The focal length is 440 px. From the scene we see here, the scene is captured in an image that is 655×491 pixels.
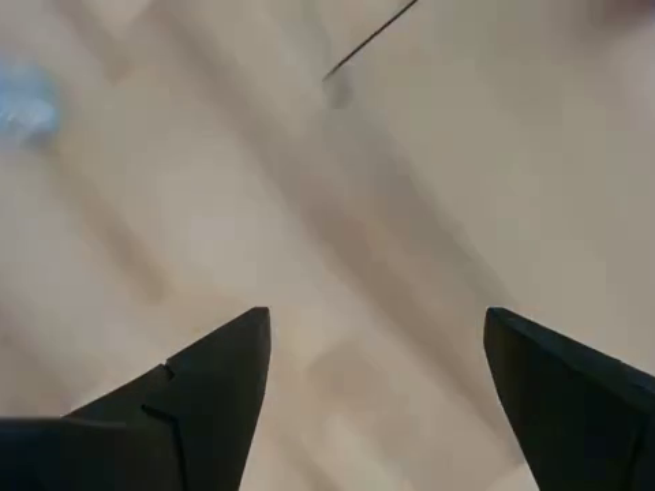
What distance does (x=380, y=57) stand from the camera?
0.814ft

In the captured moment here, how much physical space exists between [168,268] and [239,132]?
0.371 feet

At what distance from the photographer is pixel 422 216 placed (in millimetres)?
300

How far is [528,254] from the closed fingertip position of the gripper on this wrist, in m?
0.176

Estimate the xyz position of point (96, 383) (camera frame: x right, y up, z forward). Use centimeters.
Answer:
(-18.4, -11.1, 35.3)

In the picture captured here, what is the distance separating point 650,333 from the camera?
246 millimetres

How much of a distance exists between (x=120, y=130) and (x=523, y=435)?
12.83 inches

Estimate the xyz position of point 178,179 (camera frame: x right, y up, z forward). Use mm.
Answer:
(-108, 48, 321)

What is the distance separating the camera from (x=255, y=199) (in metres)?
0.315

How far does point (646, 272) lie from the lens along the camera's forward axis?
0.794 feet

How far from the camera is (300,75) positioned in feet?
0.982

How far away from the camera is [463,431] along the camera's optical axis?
316 mm

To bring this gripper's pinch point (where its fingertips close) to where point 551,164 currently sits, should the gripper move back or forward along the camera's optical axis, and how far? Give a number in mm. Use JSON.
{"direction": "forward", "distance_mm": 133}

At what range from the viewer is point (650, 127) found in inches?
9.14

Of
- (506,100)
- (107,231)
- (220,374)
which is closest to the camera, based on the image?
(220,374)

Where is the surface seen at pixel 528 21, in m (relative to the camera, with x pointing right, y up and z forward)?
(0.109, 0.121, 0.234)

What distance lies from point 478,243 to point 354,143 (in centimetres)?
10.8

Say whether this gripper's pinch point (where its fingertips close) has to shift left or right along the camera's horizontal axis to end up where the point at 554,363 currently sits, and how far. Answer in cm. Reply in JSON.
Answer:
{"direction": "right", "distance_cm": 2.6}

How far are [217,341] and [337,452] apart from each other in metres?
0.285

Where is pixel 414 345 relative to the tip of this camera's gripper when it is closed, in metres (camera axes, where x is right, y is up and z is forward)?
(0.048, -0.052, 0.204)

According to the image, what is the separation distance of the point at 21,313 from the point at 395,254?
299 mm

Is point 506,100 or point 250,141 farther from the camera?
point 250,141

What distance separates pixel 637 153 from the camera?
0.235 metres

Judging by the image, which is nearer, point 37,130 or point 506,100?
point 506,100

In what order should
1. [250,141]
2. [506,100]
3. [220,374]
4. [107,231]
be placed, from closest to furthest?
[220,374] < [506,100] < [250,141] < [107,231]

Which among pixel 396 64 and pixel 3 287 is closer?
pixel 396 64

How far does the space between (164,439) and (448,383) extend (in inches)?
11.36
